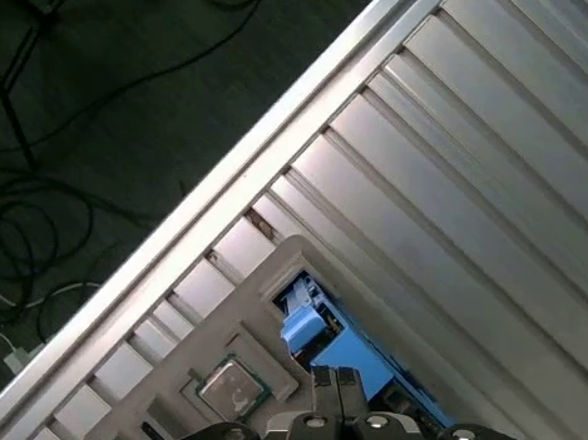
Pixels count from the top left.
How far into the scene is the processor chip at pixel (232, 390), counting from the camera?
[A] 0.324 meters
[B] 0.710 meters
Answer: [A] 0.324 meters
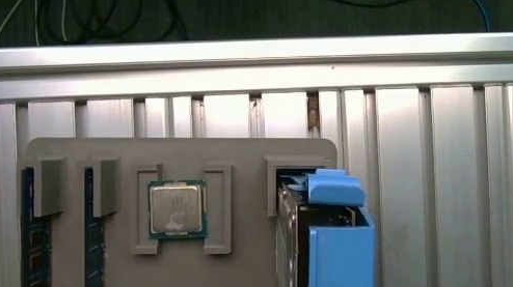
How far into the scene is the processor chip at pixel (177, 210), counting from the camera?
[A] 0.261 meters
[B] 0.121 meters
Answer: [A] 0.261 meters
